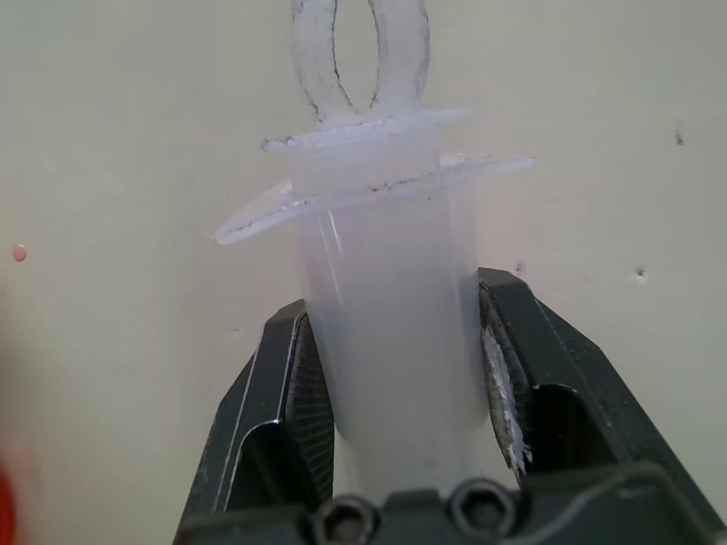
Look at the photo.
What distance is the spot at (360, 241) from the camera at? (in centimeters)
I'd say 7.3 cm.
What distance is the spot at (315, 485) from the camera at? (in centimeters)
I'd say 6.7 cm.
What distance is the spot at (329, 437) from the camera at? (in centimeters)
I'd say 7.9 cm.
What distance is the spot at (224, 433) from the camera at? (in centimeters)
I'd say 6.3 cm.
